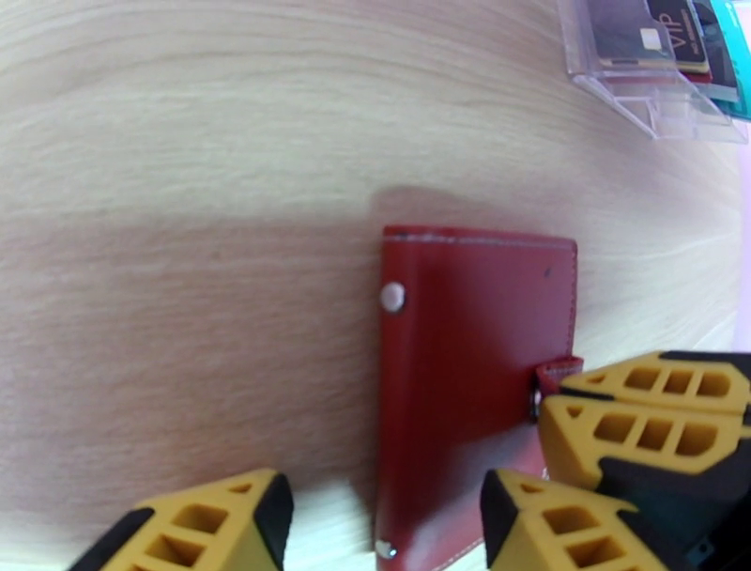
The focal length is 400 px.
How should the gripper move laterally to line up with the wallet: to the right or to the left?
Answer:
right
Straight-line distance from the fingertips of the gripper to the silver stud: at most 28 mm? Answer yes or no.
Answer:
no
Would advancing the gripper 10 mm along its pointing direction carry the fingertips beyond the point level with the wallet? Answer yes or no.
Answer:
no
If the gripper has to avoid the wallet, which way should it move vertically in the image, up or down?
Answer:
down
